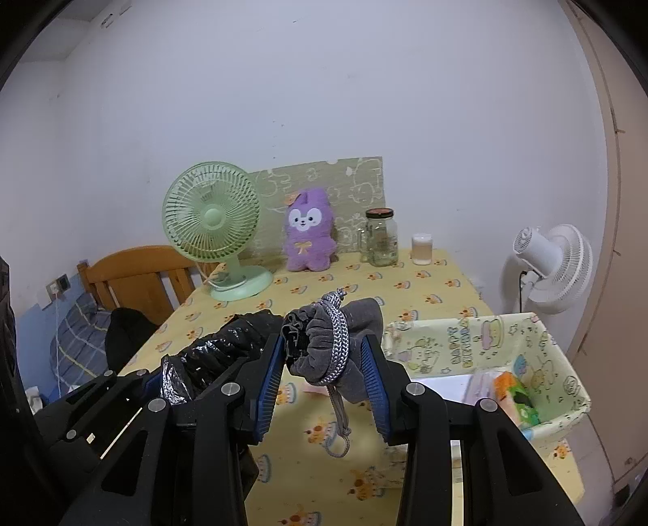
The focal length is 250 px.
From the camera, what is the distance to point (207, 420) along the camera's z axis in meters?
0.06

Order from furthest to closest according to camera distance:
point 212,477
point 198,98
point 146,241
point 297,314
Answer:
point 146,241, point 198,98, point 297,314, point 212,477

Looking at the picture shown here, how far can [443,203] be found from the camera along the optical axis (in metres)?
0.65

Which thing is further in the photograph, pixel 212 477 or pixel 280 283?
pixel 280 283

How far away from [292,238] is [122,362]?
0.76 metres

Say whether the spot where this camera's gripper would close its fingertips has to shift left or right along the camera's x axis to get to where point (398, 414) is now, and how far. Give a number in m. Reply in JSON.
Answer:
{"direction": "right", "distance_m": 0.024}

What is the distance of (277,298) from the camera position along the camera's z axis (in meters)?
0.56

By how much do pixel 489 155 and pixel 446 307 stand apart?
523mm

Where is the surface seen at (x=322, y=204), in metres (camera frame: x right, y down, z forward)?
(0.001, -0.198, 0.645)

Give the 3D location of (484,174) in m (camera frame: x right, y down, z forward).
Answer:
(0.494, -0.318, 0.592)

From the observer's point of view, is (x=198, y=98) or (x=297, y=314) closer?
(x=297, y=314)

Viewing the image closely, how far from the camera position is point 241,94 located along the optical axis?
560 millimetres

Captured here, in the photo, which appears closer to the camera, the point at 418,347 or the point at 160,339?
the point at 418,347

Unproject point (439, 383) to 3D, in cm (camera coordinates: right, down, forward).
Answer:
(14.5, 13.0, 26.7)

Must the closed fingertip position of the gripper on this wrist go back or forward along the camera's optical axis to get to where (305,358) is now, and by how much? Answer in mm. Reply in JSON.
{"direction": "back", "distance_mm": 19}

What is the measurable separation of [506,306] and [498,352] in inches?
28.82

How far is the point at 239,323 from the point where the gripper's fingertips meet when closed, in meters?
0.06

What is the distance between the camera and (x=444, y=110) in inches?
20.86

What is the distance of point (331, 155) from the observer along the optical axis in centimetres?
63.5

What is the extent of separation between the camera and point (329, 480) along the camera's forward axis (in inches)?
7.56

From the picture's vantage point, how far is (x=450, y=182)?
62.4 cm

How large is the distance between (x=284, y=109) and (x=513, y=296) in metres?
1.01

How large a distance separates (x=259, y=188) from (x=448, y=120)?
0.60 metres

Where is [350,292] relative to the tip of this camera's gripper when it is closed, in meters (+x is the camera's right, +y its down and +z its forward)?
(0.061, -0.007, 0.408)

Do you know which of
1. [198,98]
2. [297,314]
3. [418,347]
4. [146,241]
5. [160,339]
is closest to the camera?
[297,314]

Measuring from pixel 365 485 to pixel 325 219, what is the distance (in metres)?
0.58

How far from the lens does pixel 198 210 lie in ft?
1.45
